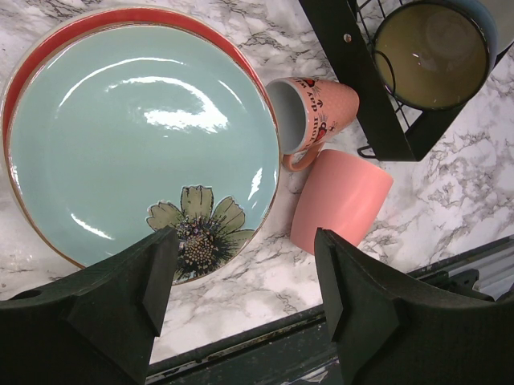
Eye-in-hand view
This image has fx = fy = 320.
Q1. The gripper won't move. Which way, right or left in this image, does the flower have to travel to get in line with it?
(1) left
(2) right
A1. (2)

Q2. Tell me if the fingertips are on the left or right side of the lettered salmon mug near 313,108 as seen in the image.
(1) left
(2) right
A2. (1)

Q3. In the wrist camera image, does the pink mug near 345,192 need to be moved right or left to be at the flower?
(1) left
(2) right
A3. (1)

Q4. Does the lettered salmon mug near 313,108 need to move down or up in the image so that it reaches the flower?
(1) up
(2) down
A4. (2)

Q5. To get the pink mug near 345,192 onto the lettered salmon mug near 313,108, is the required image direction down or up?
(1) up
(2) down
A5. (1)

